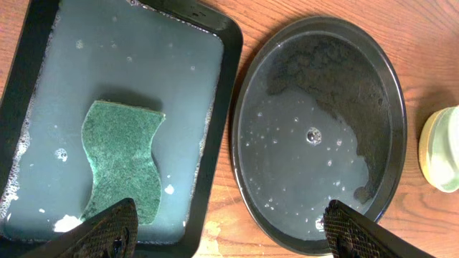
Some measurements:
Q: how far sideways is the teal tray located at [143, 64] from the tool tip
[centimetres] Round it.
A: Left by 9 centimetres
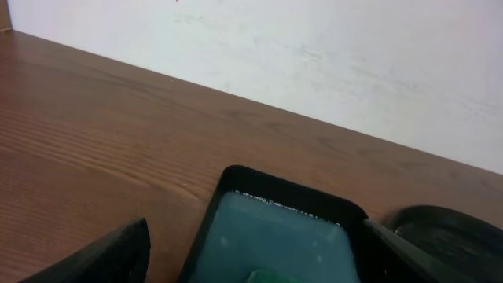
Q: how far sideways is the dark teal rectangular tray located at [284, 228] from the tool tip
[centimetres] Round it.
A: Right by 4 centimetres
